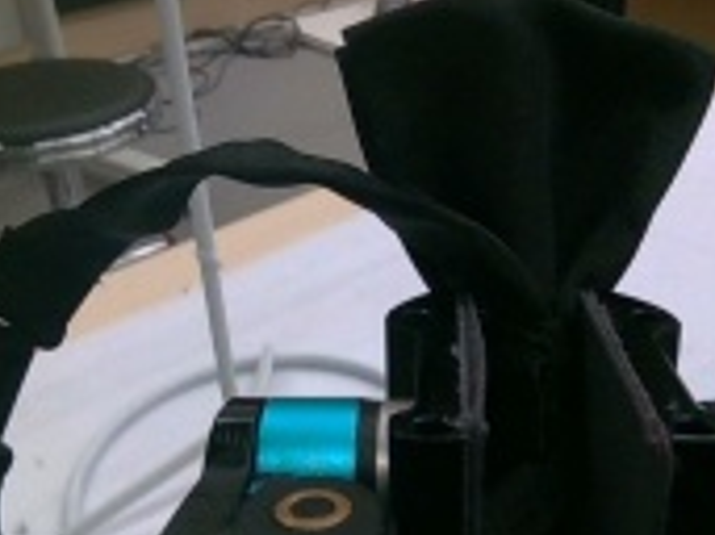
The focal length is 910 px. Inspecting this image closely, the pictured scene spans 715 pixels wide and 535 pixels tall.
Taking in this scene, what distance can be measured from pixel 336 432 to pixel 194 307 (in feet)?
1.147

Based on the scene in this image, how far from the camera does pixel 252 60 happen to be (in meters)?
2.687

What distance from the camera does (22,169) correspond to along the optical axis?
1.207 m

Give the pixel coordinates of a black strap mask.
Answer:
(533, 140)

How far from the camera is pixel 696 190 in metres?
0.494

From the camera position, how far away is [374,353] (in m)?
0.384

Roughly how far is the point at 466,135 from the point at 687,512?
0.152 feet

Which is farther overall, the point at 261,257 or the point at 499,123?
the point at 261,257

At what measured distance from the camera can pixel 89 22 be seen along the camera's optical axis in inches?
101.02

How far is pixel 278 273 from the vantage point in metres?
0.443

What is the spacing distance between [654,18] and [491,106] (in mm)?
2236

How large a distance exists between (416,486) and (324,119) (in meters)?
2.278

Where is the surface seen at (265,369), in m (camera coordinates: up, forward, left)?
(-0.042, 0.375, 0.037)

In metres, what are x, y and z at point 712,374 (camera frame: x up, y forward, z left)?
(-0.044, 0.359, -0.146)

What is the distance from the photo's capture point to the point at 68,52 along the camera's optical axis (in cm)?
256.6

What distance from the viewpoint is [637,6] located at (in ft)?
7.102

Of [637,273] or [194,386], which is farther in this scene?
[637,273]
